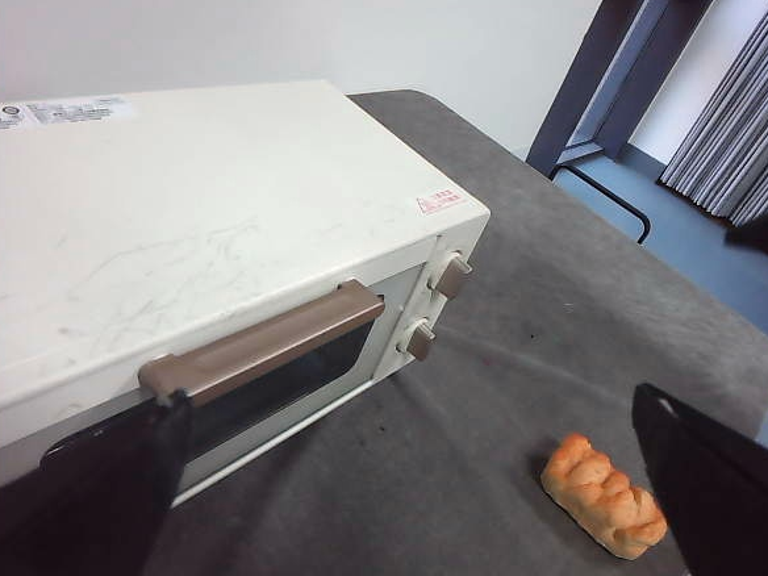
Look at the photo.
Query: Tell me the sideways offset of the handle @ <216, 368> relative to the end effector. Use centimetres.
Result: left by 9.2 centimetres
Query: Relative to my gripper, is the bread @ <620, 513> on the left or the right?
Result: right
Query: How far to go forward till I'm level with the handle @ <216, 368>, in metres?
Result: 0.135 metres
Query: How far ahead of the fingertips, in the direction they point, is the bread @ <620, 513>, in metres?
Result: 0.277 metres
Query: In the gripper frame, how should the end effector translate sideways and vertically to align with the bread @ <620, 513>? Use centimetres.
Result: right by 16.4 centimetres, down by 28.9 centimetres
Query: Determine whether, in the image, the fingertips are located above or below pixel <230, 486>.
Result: above
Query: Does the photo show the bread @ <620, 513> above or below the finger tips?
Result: below
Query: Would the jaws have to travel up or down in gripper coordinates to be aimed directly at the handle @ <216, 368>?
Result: down
